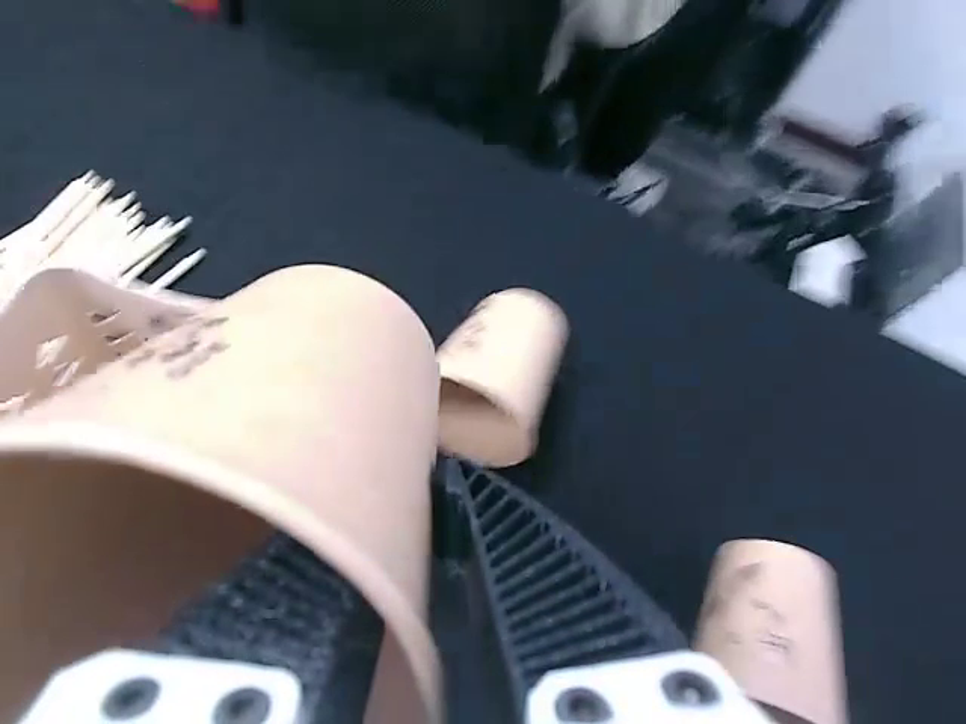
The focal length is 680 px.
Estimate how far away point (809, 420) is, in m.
0.485
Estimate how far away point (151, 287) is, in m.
0.424
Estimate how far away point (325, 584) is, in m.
0.093
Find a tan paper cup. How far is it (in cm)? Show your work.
Position in the image: (770, 614)
Edge pixels: (698, 631), (839, 631)
Apparent span = 839 - 698 = 141 px
Actual span ~ 7.6 cm
Distance from the camera = focal length * actual span / apparent span = 680 * 7.6 / 141 = 36.7 cm
